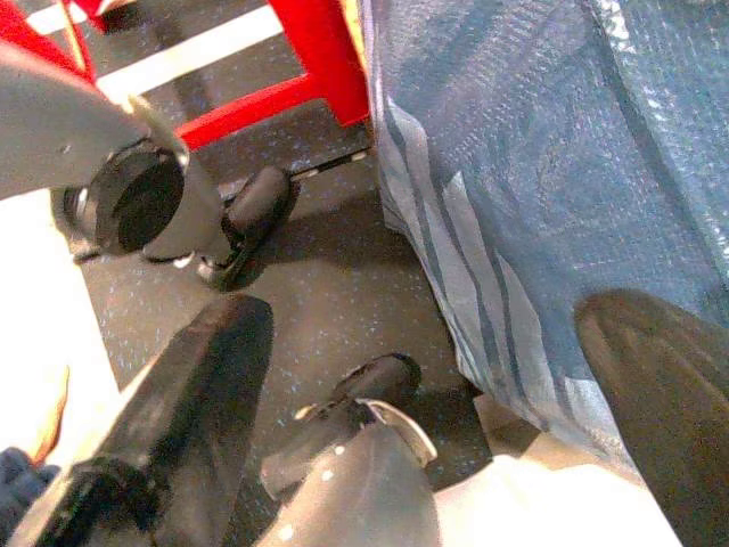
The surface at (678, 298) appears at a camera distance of 15.7cm.
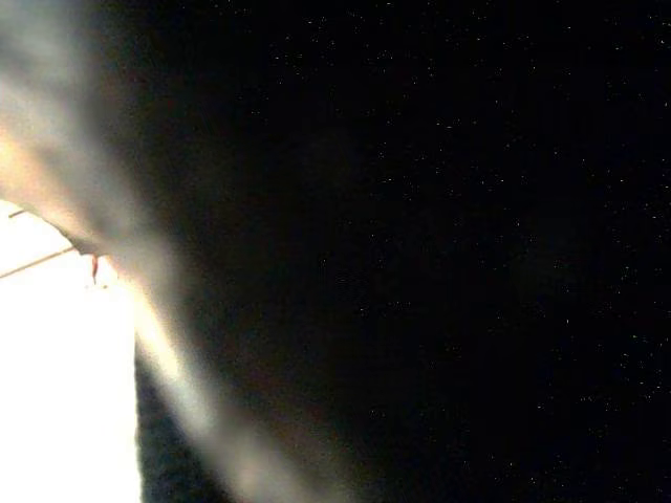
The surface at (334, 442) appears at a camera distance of 6.1cm.
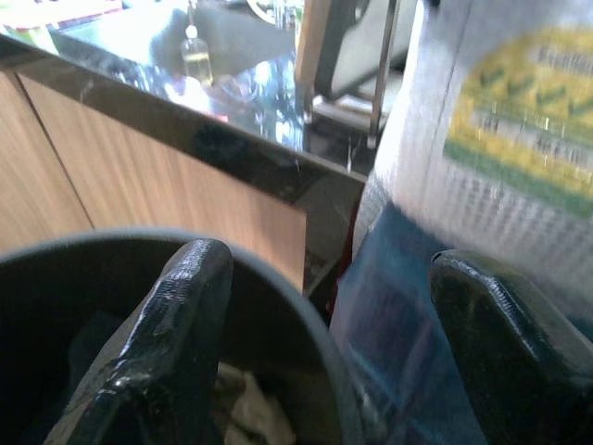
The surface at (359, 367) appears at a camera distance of 43.5cm.
